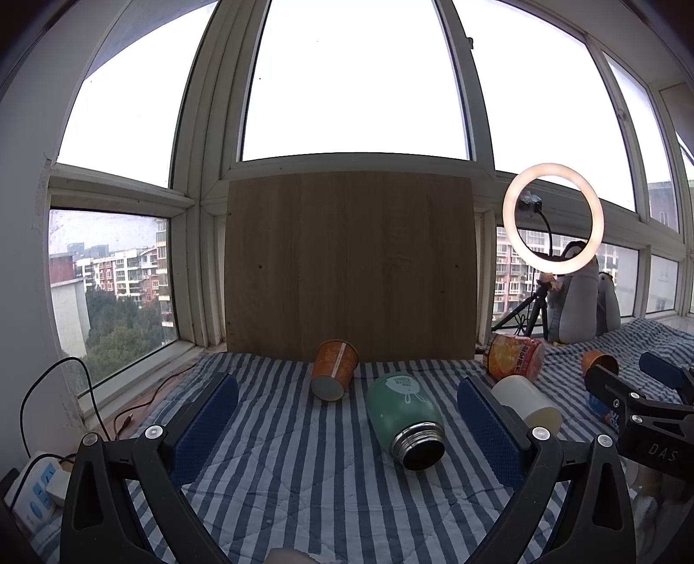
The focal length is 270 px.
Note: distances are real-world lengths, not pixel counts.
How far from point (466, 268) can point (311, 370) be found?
0.37m

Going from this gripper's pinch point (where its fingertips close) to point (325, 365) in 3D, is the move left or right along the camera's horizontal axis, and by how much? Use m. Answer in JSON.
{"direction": "left", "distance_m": 0.033}

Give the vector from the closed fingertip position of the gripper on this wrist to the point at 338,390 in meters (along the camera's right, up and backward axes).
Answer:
(-0.012, -0.100, -0.234)

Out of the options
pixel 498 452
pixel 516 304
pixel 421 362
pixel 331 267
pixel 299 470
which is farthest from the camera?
pixel 516 304

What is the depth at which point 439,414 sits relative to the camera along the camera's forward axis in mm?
252

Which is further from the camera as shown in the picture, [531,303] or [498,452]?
[531,303]

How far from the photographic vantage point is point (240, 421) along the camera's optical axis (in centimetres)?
31.1

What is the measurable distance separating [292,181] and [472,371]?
52.4cm

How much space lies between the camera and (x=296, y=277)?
1.747 feet

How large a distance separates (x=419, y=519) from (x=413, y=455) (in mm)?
67

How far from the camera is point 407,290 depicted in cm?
52.5

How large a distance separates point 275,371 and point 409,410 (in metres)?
0.28

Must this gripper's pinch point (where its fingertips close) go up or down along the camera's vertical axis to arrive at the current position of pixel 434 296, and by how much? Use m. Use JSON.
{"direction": "up", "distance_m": 0.034}

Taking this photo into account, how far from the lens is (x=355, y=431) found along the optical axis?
0.997 ft

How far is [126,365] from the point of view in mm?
377

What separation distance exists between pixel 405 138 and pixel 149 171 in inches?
23.78

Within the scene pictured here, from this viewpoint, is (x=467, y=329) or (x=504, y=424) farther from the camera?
(x=467, y=329)

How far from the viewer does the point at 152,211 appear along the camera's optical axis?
0.44 metres

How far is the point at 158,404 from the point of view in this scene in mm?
311

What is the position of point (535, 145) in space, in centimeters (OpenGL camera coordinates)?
(54.8, 43.9, -54.1)

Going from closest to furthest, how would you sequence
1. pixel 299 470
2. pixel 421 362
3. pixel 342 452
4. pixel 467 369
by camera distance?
1. pixel 299 470
2. pixel 342 452
3. pixel 467 369
4. pixel 421 362

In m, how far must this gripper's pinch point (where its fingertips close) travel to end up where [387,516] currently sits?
0.17

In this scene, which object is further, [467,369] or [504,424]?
[467,369]

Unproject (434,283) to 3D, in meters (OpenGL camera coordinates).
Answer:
(0.176, 0.026, -0.523)

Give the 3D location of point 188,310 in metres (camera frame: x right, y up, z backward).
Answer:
(-0.391, -0.037, -0.570)

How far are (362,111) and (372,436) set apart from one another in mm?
673

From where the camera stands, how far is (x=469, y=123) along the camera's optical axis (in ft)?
1.72
